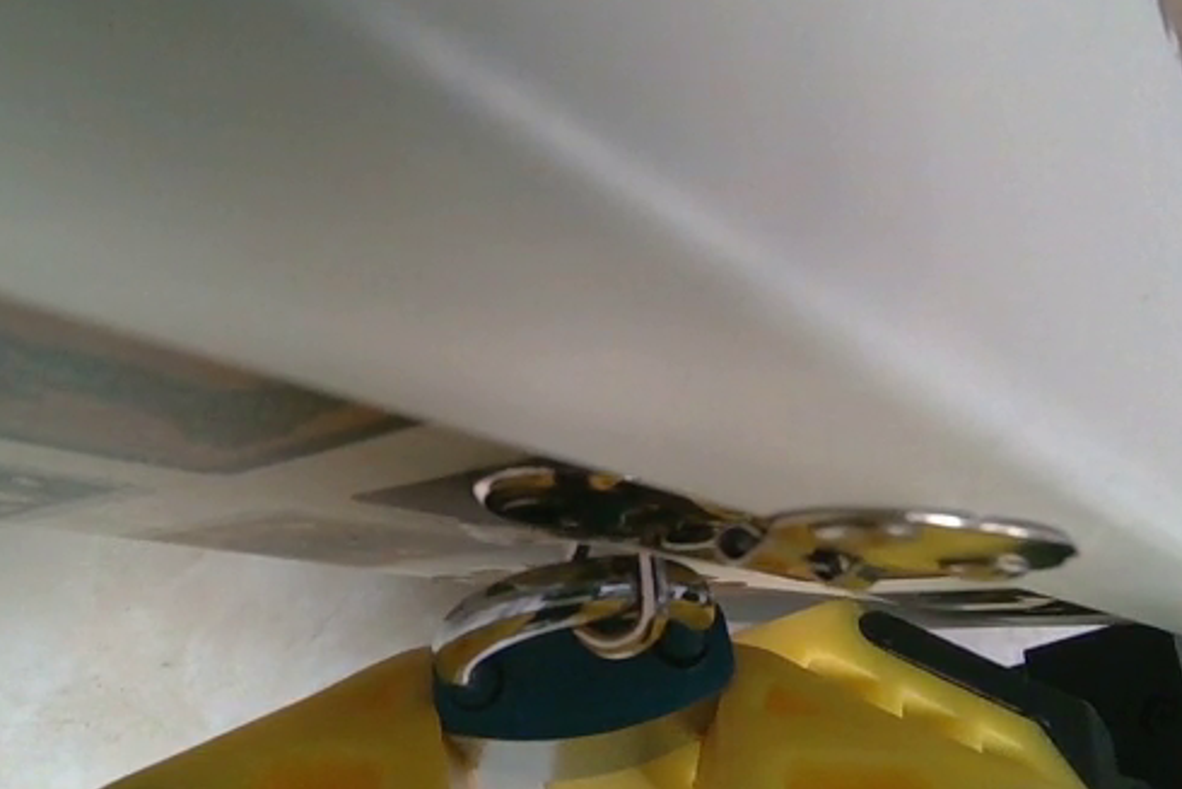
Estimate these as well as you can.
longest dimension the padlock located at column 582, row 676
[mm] 25
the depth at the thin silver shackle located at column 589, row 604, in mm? 77
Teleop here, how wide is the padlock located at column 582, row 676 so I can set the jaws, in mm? 14
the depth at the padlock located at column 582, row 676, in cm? 7.7
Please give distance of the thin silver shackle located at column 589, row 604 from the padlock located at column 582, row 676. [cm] 0.6
